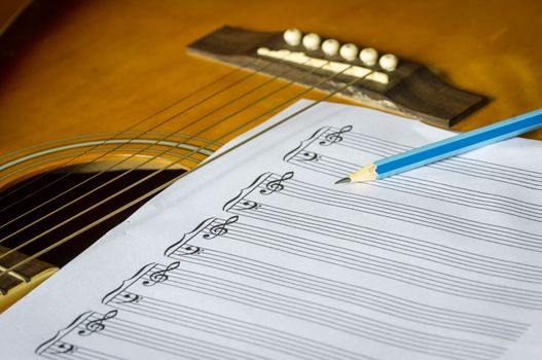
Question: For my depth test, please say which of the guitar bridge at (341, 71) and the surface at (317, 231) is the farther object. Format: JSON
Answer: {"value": "guitar bridge at (341, 71)"}

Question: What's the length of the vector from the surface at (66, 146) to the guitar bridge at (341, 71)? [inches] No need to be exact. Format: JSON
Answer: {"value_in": 6}

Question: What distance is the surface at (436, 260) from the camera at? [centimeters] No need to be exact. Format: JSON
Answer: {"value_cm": 55}

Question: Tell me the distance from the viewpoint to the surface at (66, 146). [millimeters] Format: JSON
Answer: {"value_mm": 671}

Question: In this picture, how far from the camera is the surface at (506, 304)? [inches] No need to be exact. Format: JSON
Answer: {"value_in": 21}

